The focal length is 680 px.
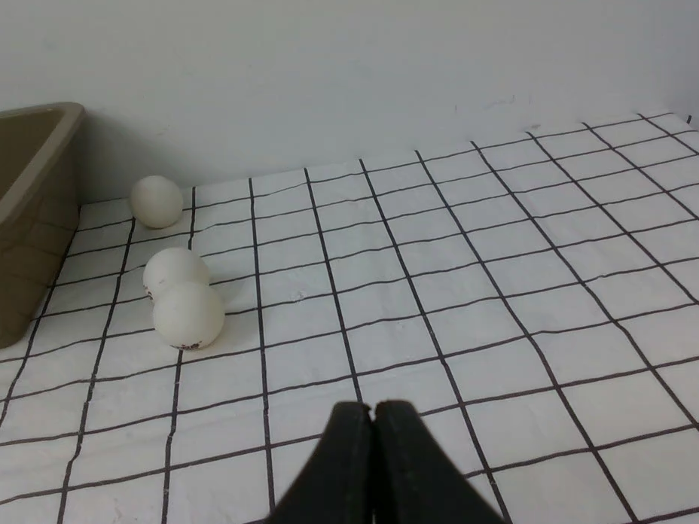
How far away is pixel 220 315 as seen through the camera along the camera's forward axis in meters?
0.40

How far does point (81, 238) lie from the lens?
54.0 cm

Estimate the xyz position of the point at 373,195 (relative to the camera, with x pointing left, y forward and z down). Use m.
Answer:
(-0.019, 0.530, -0.052)

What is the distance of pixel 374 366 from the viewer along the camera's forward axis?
364 millimetres

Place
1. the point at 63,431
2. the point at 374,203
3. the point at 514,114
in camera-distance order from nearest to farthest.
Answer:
the point at 63,431 → the point at 374,203 → the point at 514,114

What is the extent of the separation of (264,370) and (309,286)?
7.9 centimetres

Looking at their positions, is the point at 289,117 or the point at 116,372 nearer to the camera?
the point at 116,372

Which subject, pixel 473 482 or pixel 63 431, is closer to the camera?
pixel 473 482

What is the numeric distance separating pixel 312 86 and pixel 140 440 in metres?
0.32

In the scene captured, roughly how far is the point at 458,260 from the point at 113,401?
8.76 inches

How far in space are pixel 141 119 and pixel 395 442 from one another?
508mm

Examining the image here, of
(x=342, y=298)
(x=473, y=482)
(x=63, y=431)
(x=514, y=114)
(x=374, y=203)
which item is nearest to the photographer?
(x=473, y=482)

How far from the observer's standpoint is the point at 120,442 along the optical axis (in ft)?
1.13

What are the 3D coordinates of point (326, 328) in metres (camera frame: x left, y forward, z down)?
(0.013, 0.398, 0.039)

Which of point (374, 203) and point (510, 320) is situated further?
point (374, 203)

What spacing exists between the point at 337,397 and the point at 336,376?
16 millimetres

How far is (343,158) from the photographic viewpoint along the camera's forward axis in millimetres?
587

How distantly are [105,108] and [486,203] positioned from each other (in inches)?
12.11

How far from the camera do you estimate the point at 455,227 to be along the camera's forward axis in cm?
47.4

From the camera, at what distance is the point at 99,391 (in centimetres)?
37.8

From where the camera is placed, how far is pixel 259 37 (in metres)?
0.53

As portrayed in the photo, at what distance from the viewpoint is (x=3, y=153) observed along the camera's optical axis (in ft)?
1.78

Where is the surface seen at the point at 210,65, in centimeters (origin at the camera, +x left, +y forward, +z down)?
(10.8, 53.5, -15.2)
